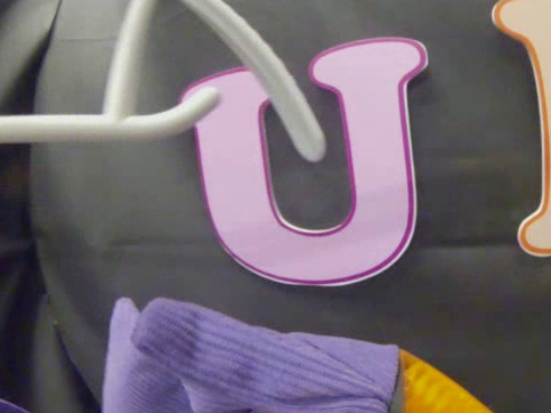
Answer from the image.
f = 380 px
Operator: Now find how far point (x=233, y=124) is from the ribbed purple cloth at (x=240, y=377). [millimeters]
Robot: 346mm
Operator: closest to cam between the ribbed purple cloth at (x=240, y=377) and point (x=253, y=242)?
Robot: the ribbed purple cloth at (x=240, y=377)
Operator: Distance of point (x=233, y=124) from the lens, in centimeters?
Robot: 40.6cm
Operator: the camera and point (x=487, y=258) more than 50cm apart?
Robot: no
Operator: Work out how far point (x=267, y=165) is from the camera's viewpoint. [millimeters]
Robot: 395mm
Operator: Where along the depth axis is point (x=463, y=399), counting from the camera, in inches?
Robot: 3.4in
